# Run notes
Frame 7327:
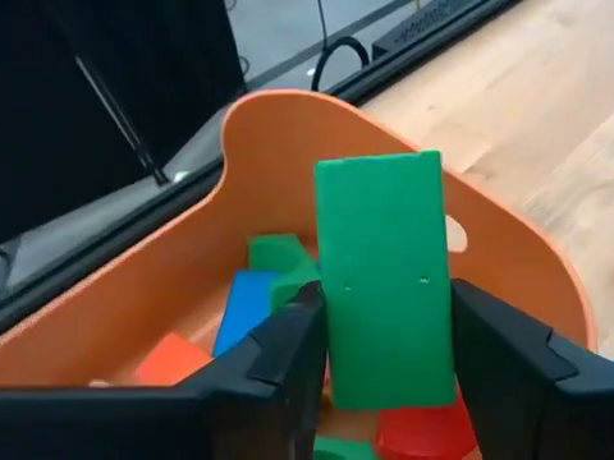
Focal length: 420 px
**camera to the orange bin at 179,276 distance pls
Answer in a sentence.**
In this image, the depth of the orange bin at 179,276 is roughly 0.233 meters.

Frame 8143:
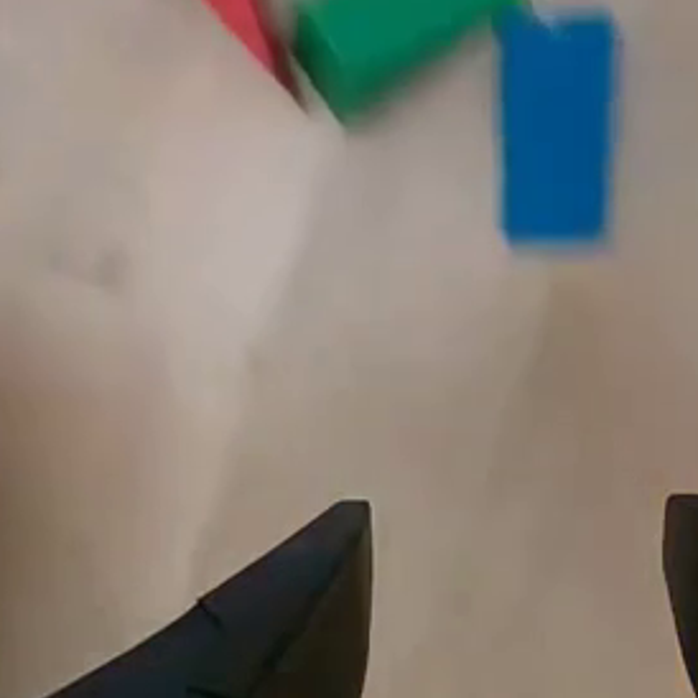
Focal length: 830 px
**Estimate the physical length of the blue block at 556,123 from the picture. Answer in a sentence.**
Lengthwise, the blue block at 556,123 comes in at around 0.060 meters.

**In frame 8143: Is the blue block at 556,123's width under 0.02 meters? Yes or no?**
No

